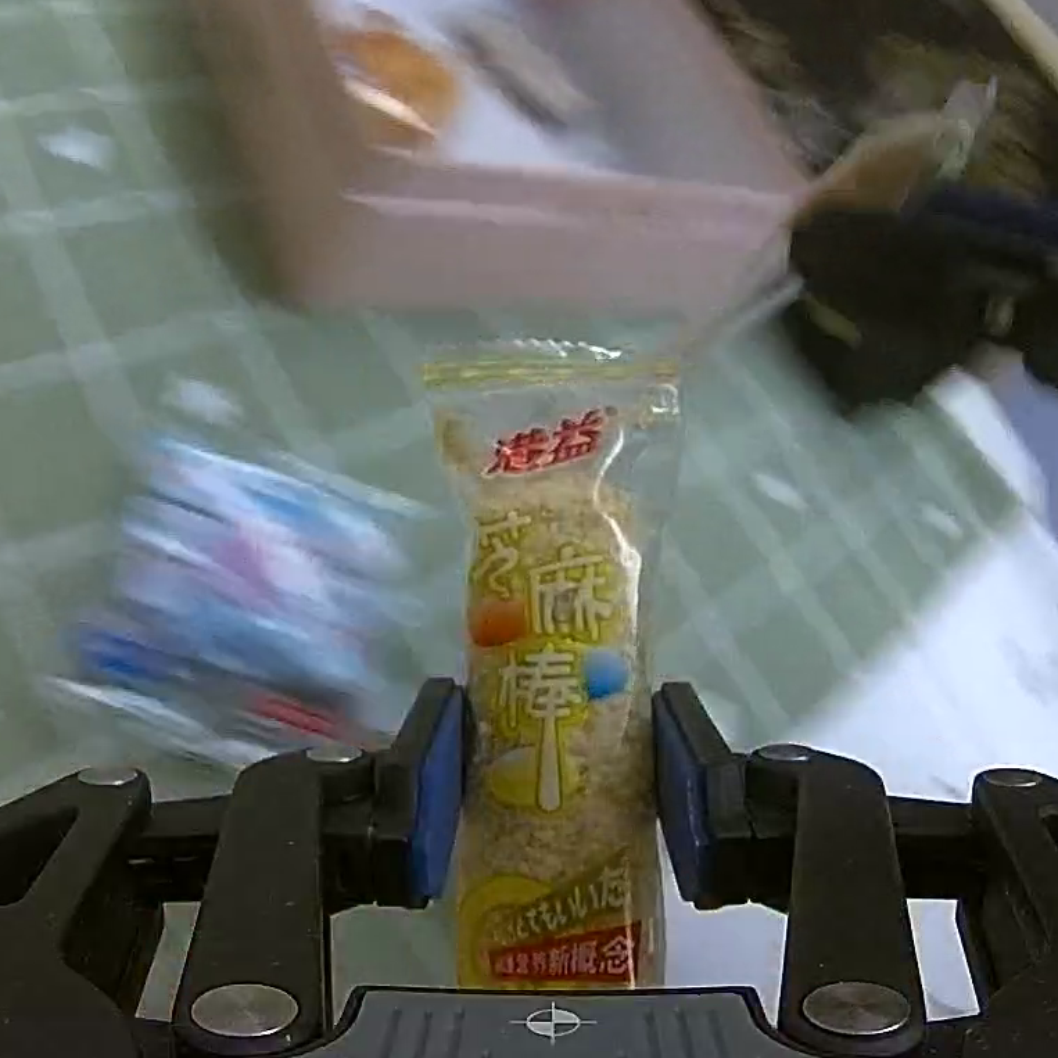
How much distance separates the camera from the box? No need to be exact. Don't use digits. Answer: Three hundred ten millimetres.
Let's figure out how wide the blue-white packet located at 255,598 is. No need to be exact. Don't use digits. Answer: Seventy-five millimetres.
Given the yellow sesame-stick packet located at 556,639 and the blue-white packet located at 255,598, return the one farther from the camera. Answer: The blue-white packet.
